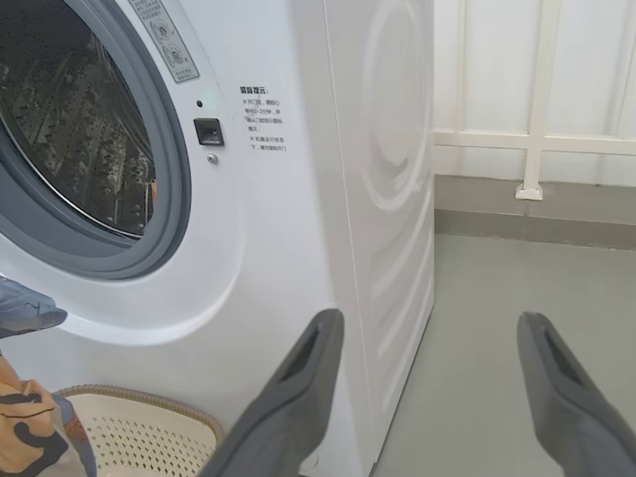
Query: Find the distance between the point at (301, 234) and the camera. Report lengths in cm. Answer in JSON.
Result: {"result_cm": 36.9}
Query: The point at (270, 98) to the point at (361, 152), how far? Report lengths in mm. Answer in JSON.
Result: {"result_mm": 110}
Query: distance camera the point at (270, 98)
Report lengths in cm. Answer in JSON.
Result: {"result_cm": 32.2}
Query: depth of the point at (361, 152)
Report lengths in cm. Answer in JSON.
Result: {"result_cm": 40.4}
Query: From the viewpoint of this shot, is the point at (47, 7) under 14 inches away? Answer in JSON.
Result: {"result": false}
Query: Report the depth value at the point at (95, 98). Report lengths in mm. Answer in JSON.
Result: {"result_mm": 581}
